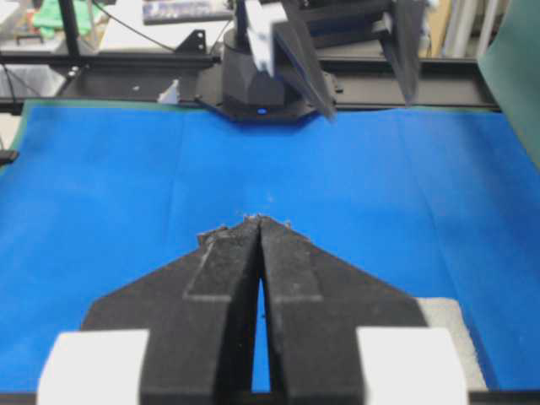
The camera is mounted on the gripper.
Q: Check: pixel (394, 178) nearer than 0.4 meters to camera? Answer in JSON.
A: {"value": false}
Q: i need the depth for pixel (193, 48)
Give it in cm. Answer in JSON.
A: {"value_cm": 90.5}
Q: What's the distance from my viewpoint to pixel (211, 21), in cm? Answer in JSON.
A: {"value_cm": 115.0}
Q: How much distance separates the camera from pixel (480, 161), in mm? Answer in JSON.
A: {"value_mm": 686}
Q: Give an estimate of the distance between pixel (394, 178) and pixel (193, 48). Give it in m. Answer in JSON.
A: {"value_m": 0.437}
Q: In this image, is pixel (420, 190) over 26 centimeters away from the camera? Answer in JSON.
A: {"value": true}
